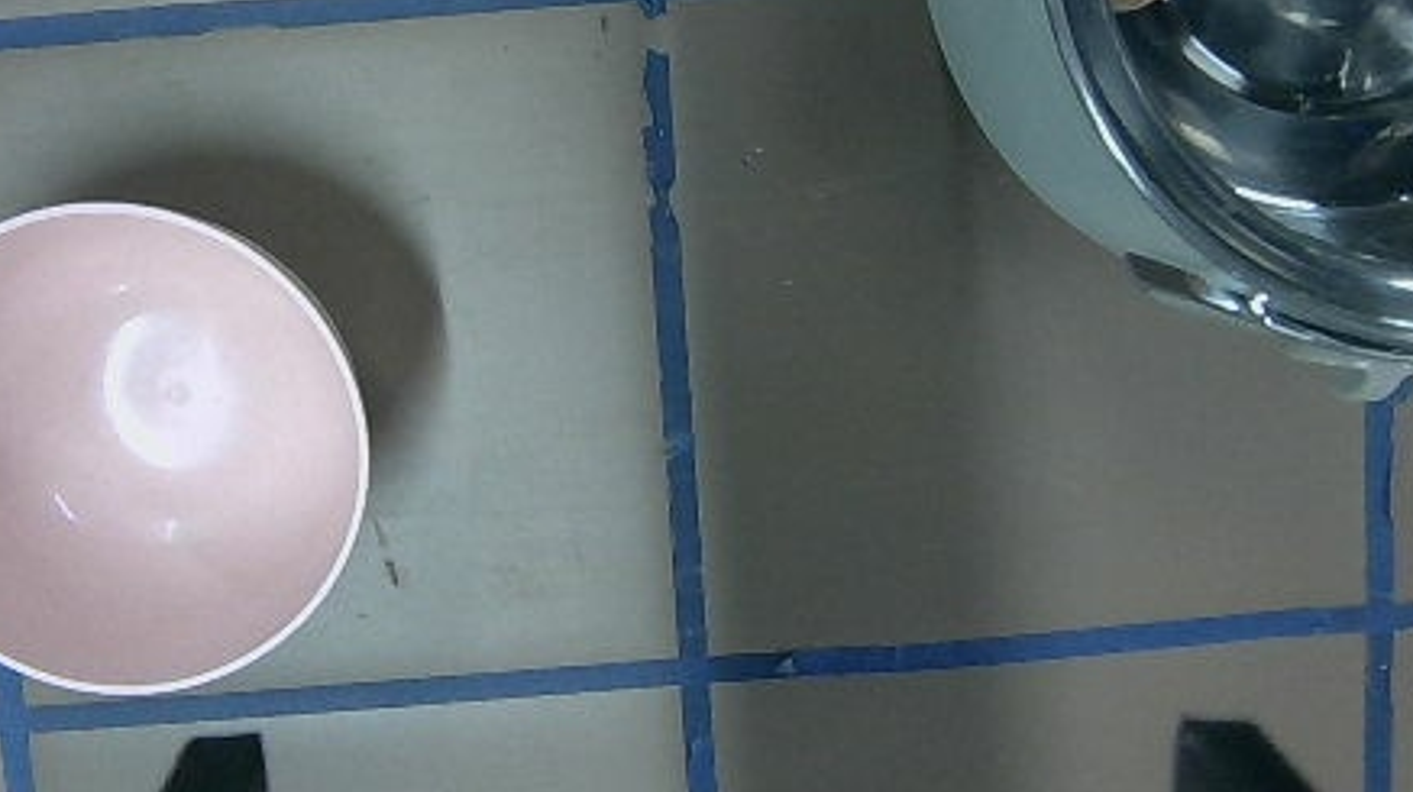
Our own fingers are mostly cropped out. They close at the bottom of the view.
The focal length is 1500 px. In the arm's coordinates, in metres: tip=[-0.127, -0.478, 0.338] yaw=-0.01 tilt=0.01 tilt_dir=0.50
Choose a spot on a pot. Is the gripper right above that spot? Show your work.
Pot: at (1343, 143)
Where the gripper would land: (628, 293)
Error right in the picture ≈ 0.217 m
Error up in the picture ≈ 0.047 m
Picture right, in the arm's axes = (cos(yaw), sin(yaw)) = (cos(-0.01), sin(-0.01)) = (1.000, -0.010)
Picture up, in the arm's axes = (-sin(yaw), cos(yaw)) = (0.010, 1.000)
Move = error right × picture right + error up × picture up = 0.217 × (1.000, -0.010) + 0.047 × (0.010, 1.000) = (0.217, 0.045) m
Target = tip + move = (-0.127, -0.478) + (0.217, 0.045) = (0.090, -0.433) m
Length of the move = √(0.217² + 0.045²) = 0.222 m
Lined up (within 0.02 m)? 0.222 ≥ 0.02, so no
